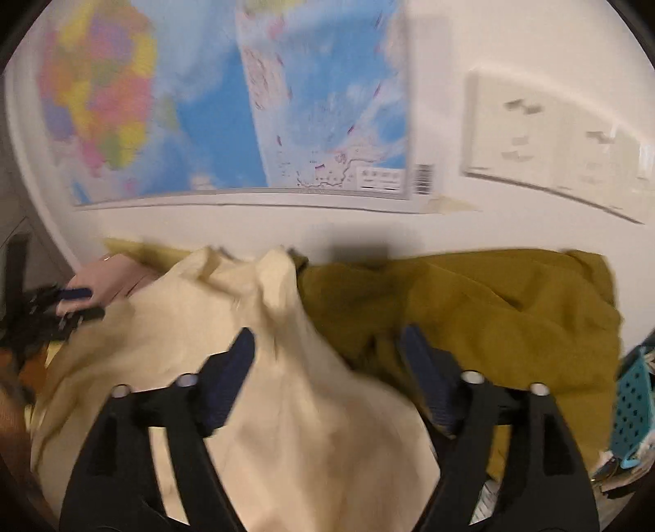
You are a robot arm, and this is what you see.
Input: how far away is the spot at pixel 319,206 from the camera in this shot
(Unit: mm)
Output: The spot at pixel 319,206 sits about 231 mm away.
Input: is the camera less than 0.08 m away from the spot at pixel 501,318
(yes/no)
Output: no
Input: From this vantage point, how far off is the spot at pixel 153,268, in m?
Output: Around 0.421 m.
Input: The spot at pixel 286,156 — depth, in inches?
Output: 8.2 in, roughly.
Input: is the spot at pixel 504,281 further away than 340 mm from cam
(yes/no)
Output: no
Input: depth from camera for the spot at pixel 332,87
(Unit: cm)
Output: About 15.2 cm from the camera.
